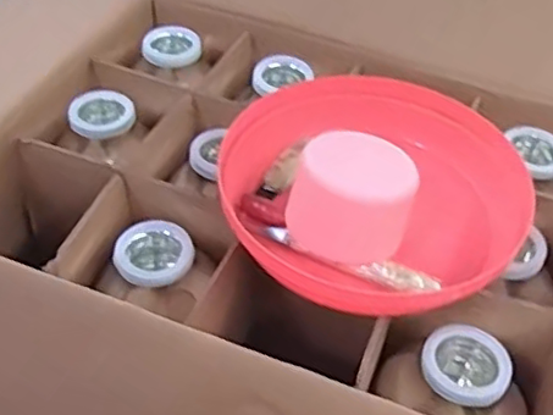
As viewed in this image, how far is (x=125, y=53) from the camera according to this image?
2.478ft

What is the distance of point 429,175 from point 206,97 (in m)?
0.23

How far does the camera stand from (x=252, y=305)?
0.66 metres

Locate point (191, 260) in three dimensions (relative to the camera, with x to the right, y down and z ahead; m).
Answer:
(-0.063, 0.039, 0.546)

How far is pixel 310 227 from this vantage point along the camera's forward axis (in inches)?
21.33

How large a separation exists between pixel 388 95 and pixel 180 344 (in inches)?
10.47

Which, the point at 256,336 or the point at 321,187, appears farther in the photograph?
the point at 256,336

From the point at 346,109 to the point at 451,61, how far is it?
0.706 ft

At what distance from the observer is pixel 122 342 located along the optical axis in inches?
20.02

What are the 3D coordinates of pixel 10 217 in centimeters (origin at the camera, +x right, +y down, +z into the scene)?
(-24.3, 0.9, 66.3)

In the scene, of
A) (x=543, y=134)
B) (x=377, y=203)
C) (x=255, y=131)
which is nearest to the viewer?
(x=377, y=203)

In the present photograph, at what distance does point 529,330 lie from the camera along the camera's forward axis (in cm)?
54.1

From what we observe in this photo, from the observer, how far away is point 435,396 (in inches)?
20.05

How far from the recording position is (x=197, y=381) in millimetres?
490

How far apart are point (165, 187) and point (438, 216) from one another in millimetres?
223

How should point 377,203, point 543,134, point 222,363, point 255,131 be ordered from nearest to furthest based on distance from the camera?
point 222,363, point 377,203, point 255,131, point 543,134

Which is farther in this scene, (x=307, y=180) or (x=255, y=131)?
(x=255, y=131)

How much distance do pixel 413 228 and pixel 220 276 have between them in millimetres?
156

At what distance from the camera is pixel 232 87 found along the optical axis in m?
0.75

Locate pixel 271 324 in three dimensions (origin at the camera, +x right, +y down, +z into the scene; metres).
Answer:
(-0.004, 0.105, 0.662)

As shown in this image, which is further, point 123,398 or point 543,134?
point 543,134

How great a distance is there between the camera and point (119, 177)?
1.944ft

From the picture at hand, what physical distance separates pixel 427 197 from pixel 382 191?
0.08 meters
